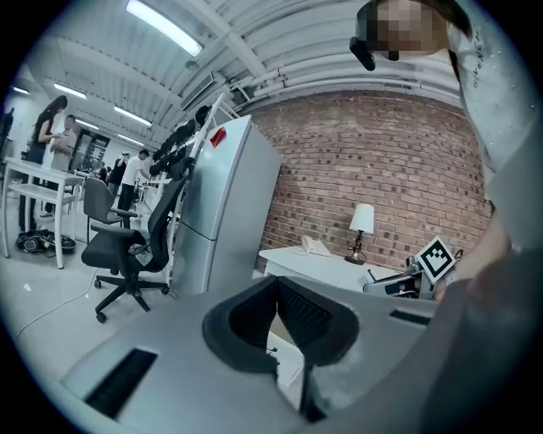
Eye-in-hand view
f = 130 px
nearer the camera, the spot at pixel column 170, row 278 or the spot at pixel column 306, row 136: The spot at pixel column 170, row 278
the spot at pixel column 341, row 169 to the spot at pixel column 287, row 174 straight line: 19.6 inches
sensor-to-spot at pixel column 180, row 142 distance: 52.6 inches
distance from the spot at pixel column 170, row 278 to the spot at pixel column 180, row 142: 63.7 inches
